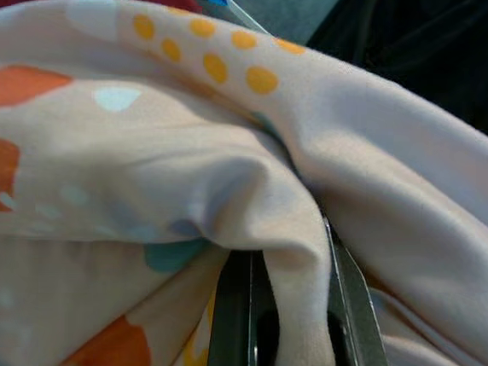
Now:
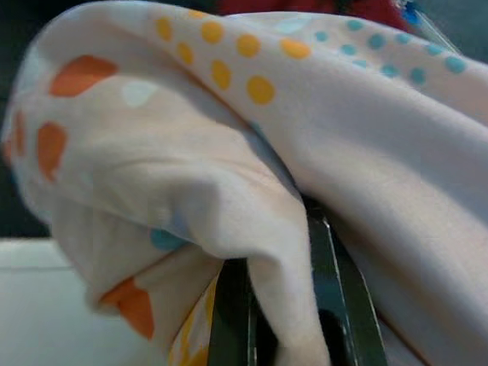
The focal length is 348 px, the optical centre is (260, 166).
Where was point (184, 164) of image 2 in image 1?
moved
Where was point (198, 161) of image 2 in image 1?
moved
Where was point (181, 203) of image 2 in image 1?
moved
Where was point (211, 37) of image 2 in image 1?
moved
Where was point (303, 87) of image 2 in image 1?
moved
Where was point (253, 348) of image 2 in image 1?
on the gripper
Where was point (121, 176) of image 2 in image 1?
moved
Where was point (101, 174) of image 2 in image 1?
moved
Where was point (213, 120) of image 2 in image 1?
moved
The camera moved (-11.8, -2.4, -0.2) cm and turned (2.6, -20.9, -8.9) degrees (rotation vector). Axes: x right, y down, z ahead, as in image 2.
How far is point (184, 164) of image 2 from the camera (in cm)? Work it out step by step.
Match in image 1: it moved, so can't triangulate
Estimated depth ≈ 7.4 cm
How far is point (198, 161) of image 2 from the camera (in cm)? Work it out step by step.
Match in image 1: it moved, so can't triangulate
Estimated depth ≈ 7.5 cm
